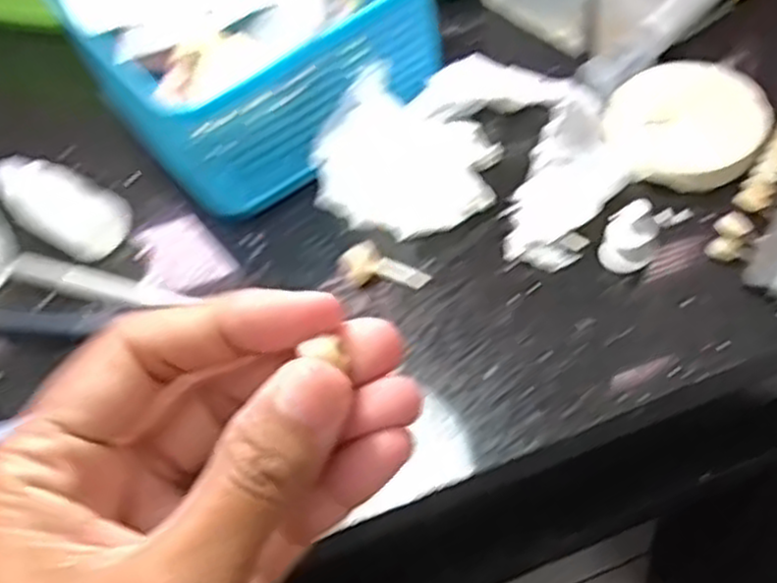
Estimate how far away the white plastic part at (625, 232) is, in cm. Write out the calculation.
Endpoints: (632, 200), (632, 274)
Actual size ≈ 3.0 cm
Apparent size = 274 − 200 = 74 px
Focal length ≈ 770 px
Distance = focal length × actual size ÷ apparent size = 770 × 3.0 ÷ 74 = 31.2 cm
